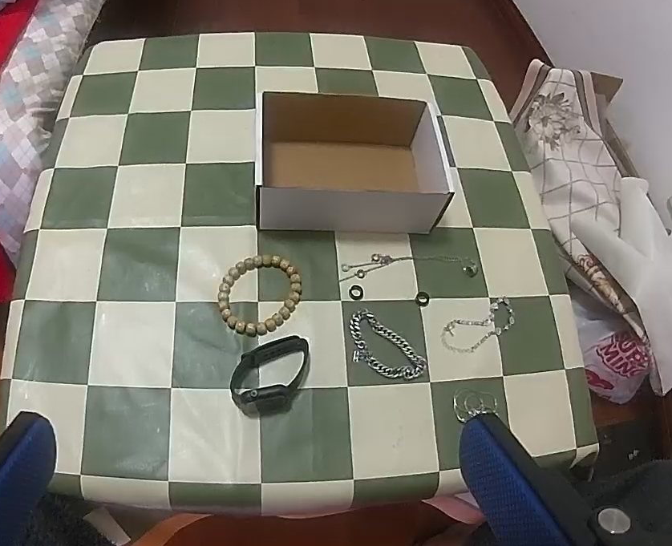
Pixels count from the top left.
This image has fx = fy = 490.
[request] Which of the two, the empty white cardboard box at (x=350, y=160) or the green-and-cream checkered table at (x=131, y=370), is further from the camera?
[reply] the empty white cardboard box
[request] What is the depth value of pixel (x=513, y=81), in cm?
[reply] 135.6 cm
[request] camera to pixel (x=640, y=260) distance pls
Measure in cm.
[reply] 73.4 cm
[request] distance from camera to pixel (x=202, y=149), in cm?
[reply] 50.8 cm
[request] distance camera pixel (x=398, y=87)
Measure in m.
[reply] 0.598 m
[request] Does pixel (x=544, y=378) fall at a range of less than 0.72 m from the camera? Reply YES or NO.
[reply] YES
